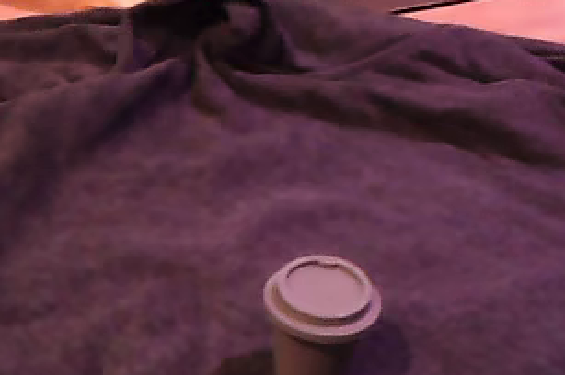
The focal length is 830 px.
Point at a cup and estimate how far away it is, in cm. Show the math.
Pixel: (321, 298)
Edges: (264, 300), (352, 350)
Size in pixels = sqrt((352 - 264)^2 + (350 - 300)^2) = 101 px
Physical size: about 3.1 cm
Depth = focal length * physical size / size in pixels = 830 * 3.1 / 101 = 25.5 cm
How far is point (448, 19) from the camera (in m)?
0.566
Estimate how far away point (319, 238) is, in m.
0.342
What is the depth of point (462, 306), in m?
0.308
